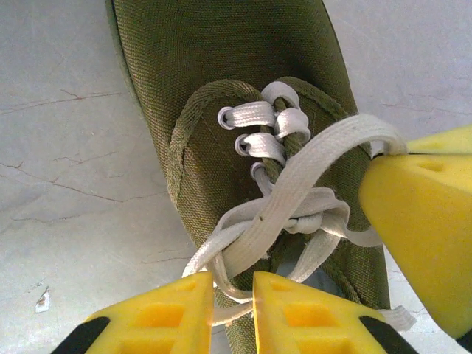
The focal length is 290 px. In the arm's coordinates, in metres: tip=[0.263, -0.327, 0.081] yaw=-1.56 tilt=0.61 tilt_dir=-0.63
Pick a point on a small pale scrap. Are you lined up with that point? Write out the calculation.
Small pale scrap: pixel (41, 306)
Going straight down, the gripper lands at: (230, 284)
Offset right in the picture ~ -0.065 m
Offset up in the picture ~ -0.020 m
Picture right, in the arm's axes = (cos(yaw), sin(yaw)) = (cos(-1.56), sin(-1.56)) = (0.011, -1.000)
Picture up, in the arm's axes = (-sin(yaw), cos(yaw)) = (1.000, 0.011)
Move = offset right * picture right + offset up * picture up = -0.065 * (0.011, -1.000) + (-0.020) * (1.000, 0.011) = (-0.021, 0.065) m
Target = tip + move = (0.263, -0.327) + (-0.021, 0.065) = (0.242, -0.262) m
Length of the move = sqrt((-0.021)**2 + 0.065**2) = 0.068 m
Lined up (within 0.02 m)? 0.068 >= 0.02, so no
